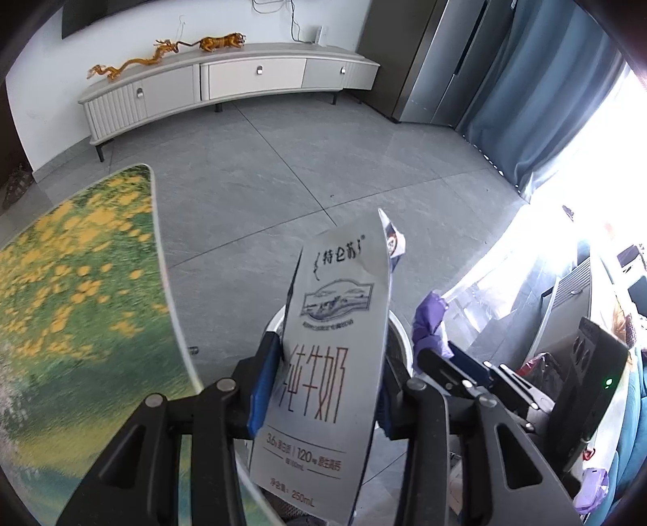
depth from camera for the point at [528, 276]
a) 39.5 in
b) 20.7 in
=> a
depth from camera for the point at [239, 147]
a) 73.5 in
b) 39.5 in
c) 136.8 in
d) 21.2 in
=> b
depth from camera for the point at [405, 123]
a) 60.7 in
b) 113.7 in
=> a
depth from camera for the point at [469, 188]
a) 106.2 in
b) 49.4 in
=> b
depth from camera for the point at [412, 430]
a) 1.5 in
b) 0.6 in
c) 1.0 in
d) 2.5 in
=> d
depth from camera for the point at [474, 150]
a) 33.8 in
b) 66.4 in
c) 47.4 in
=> b
